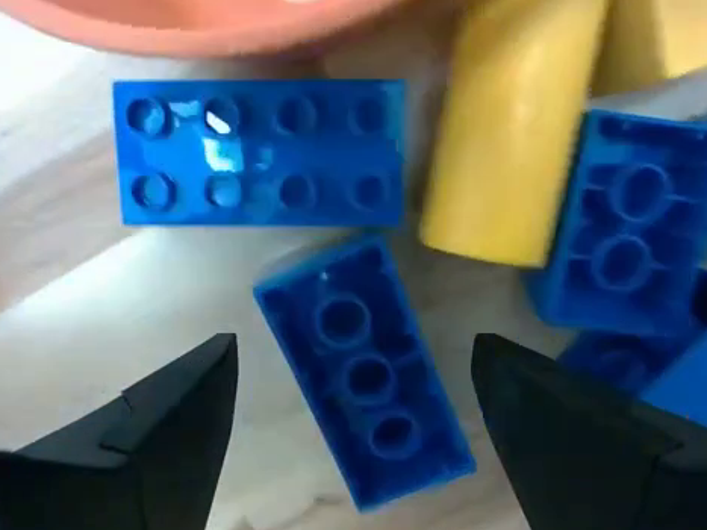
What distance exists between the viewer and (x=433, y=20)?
0.12 metres

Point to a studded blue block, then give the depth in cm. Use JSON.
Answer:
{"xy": [256, 153], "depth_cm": 10.3}

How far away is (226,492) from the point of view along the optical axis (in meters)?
0.14

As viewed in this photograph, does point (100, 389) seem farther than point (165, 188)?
Yes

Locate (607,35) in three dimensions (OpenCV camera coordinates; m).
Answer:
(0.054, -0.049, 0.111)

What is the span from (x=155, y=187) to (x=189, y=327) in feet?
0.14

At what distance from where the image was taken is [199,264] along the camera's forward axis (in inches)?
5.01

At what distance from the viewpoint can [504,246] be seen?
0.10m

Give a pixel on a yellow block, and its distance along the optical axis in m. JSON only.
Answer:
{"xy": [506, 146], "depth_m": 0.101}

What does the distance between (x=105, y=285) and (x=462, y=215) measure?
93mm

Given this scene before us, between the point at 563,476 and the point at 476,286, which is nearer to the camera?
the point at 563,476

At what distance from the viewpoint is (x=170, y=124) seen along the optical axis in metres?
0.10

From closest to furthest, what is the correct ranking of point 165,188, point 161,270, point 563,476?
point 563,476 < point 165,188 < point 161,270

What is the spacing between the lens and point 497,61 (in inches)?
3.92

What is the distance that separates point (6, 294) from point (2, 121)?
45mm

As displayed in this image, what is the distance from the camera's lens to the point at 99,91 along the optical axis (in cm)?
11.6

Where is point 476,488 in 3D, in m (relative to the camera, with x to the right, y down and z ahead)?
(0.036, 0.067, 0.150)

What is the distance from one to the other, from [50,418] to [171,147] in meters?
0.09

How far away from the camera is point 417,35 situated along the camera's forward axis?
0.12 m
